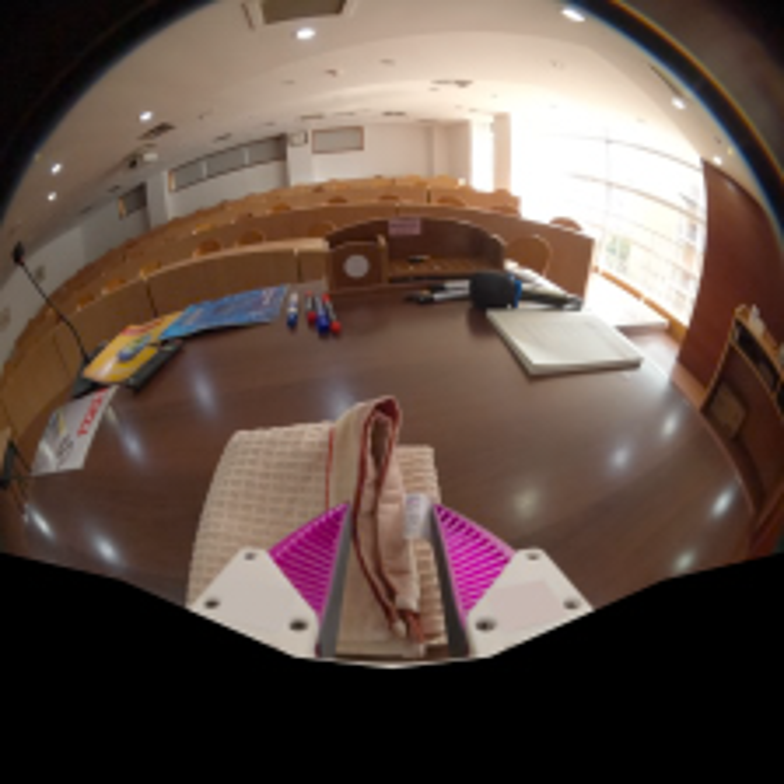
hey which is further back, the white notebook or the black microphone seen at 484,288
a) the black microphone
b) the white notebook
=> a) the black microphone
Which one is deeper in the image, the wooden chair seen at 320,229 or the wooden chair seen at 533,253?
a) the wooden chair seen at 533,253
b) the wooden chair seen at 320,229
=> b) the wooden chair seen at 320,229
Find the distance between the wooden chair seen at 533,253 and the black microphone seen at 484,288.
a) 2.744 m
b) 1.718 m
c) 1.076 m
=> b) 1.718 m
